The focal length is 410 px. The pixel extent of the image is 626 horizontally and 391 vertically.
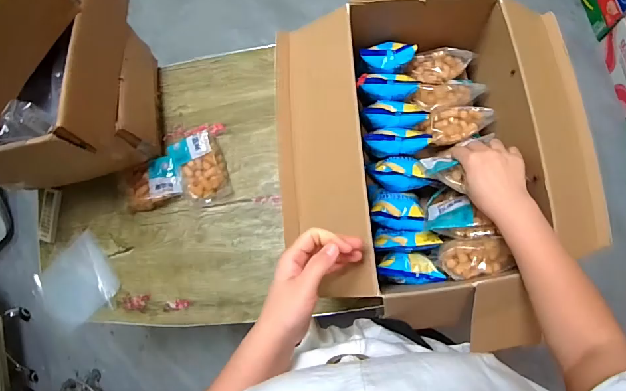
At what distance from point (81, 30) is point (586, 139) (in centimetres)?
76.7

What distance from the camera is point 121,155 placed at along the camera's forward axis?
0.673 metres

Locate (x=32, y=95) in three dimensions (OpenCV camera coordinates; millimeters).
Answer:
(-448, -129, 516)

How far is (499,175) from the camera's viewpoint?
46.3 cm

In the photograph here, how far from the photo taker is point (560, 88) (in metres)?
0.512

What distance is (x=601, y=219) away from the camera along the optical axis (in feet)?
1.606

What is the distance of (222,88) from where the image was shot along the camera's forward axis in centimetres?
83.4

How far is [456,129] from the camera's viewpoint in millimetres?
646

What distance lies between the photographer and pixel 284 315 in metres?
0.381

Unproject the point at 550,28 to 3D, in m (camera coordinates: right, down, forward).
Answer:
(0.386, -0.268, 0.545)

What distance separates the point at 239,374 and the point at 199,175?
46.4 centimetres

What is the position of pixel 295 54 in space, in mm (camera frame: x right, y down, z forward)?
(-31, -210, 589)

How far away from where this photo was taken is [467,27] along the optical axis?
2.082 ft

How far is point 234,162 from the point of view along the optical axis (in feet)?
2.643
